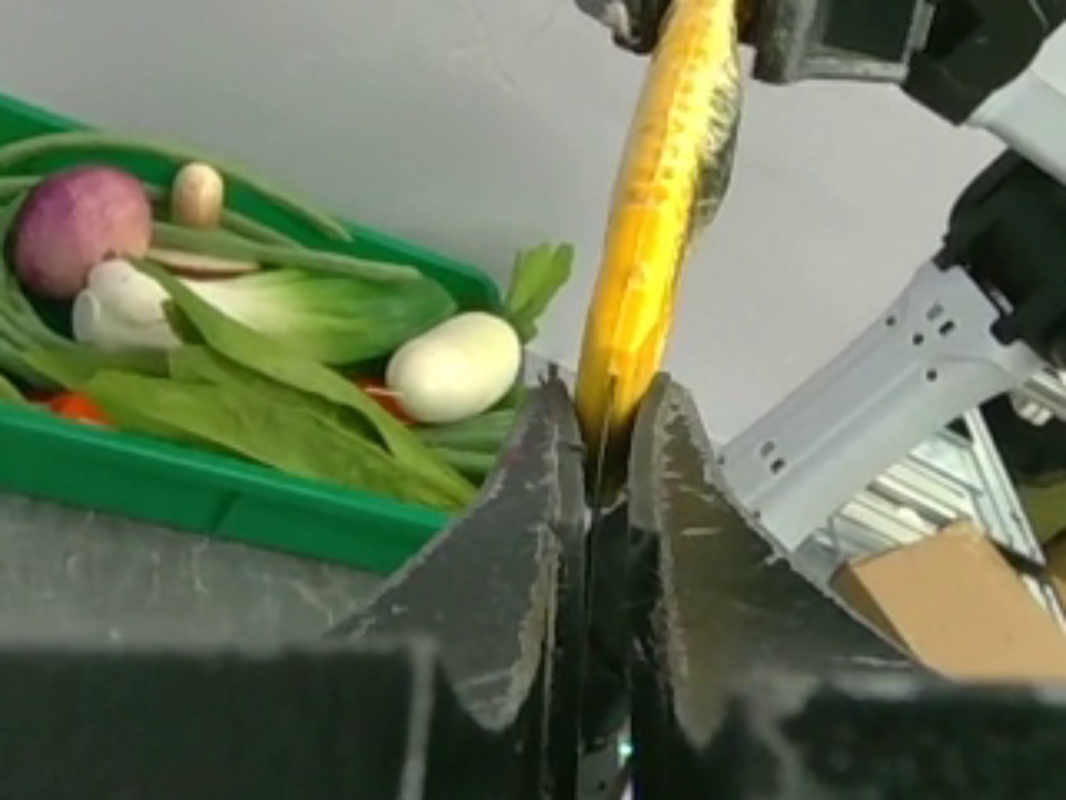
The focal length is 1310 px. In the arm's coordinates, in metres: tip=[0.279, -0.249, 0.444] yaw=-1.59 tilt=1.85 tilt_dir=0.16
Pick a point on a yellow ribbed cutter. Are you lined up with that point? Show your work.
Yellow ribbed cutter: pixel (679, 154)
Going straight down, the gripper lands at: (607, 412)
Offset right in the picture ≈ -0.005 m, after correcting for the viewing angle (in raw pixels, the point is right of the landing spot)
Offset up in the picture ≈ 0.018 m
Picture right, in the arm's axes = (cos(yaw), sin(yaw)) = (cos(-1.59), sin(-1.59)) = (-0.019, -1.000)
Picture up, in the arm's axes = (-sin(yaw), cos(yaw)) = (1.000, -0.019)
Move = offset right × picture right + offset up × picture up = -0.005 × (-0.019, -1.000) + 0.018 × (1.000, -0.019) = (0.018, 0.005) m
Goal = tip + move = (0.279, -0.249) + (0.018, 0.005) = (0.297, -0.244) m
Length of the move = √(0.018² + 0.005²) = 0.019 m
Lined up (within 0.02 m)? 0.019 < 0.02, so yes
